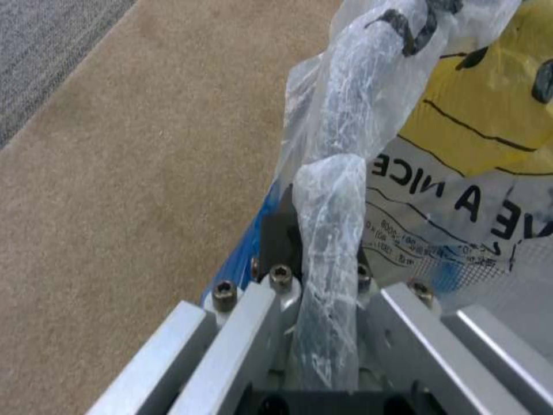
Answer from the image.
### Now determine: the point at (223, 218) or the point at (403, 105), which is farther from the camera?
the point at (223, 218)

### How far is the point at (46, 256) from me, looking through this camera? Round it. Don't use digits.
thirty-two centimetres

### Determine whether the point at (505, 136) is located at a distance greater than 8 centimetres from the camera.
yes

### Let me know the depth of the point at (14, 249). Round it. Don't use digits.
thirty-two centimetres

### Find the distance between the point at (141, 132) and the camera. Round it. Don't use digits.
thirty-nine centimetres

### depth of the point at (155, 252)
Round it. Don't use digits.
thirty-four centimetres

